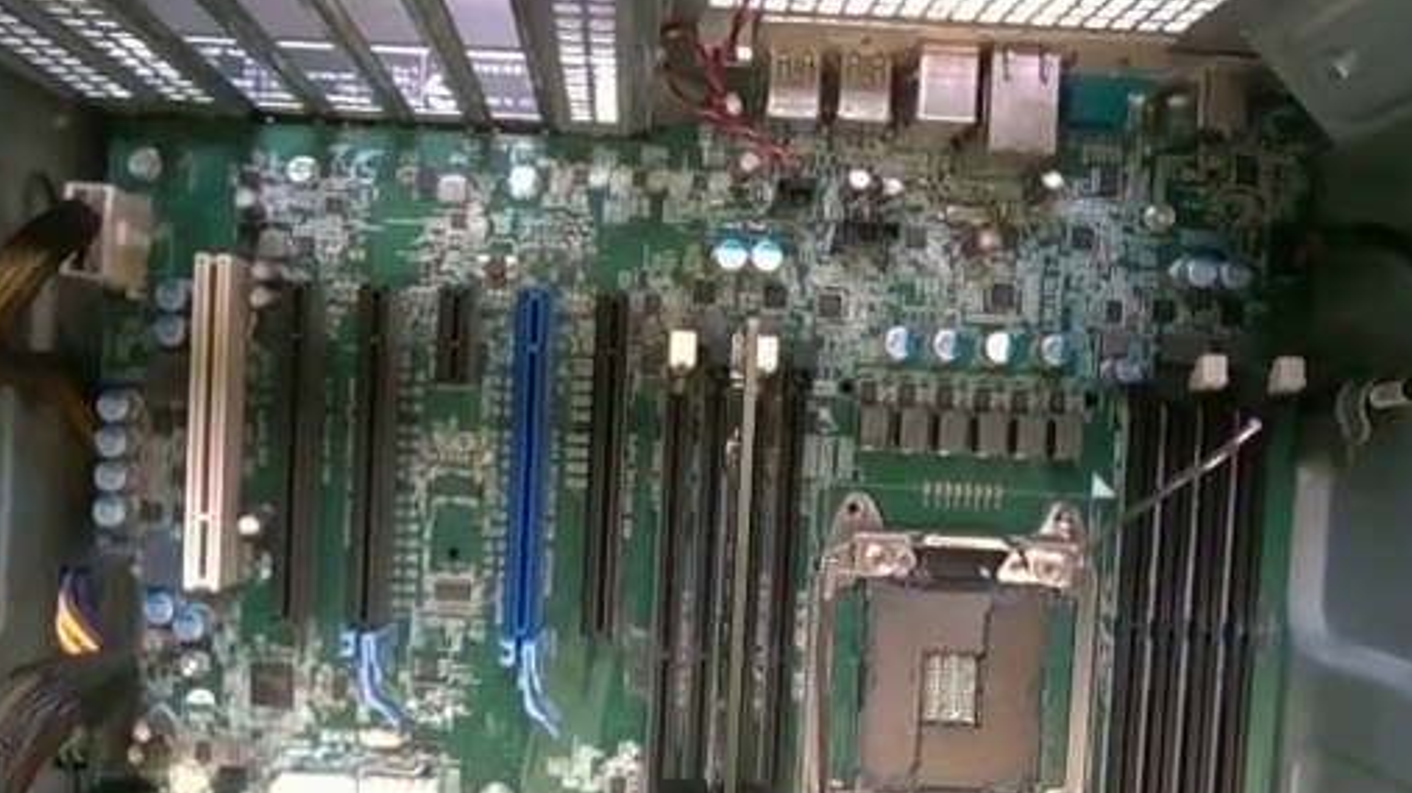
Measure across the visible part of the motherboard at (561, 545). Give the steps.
True size ≈ 31.1 cm
Opposite edges: (126, 568), (1289, 507)
Size in pixels = √((1289 - 126)² + (568 - 507)²) = 1165 px
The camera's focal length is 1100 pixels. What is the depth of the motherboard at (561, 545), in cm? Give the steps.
Distance = focal length · true size / size in pixels = 1100 · 31.1 / 1165 = 29.4 cm
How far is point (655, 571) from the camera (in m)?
0.293
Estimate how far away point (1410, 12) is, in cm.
19.8
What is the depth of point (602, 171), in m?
0.290
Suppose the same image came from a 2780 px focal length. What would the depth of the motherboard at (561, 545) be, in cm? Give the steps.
Distance = focal length · true size / size in pixels = 2780 · 31.1 / 1165 = 74.2 cm
